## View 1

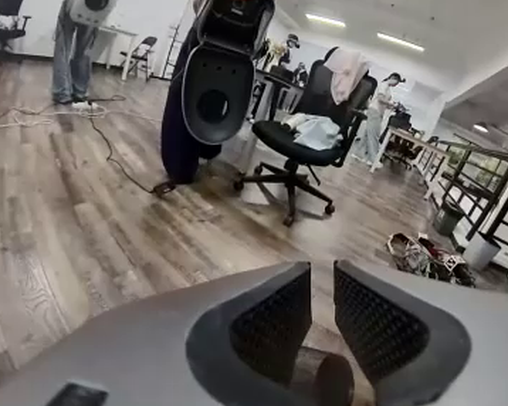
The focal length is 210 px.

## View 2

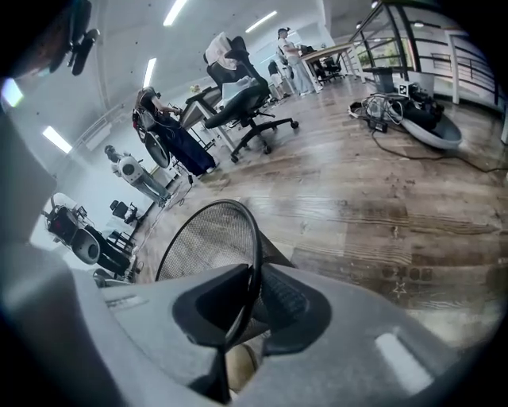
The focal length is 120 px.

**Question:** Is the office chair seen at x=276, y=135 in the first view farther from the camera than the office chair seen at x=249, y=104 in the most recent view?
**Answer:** yes

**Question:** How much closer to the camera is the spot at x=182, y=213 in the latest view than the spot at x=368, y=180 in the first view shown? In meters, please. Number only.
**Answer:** 1.30

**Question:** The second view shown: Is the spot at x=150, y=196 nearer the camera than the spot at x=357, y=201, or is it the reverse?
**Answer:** spot at x=357, y=201

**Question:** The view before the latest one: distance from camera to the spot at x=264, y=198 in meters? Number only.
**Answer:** 1.46

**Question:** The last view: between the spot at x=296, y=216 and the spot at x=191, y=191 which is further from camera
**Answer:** spot at x=191, y=191

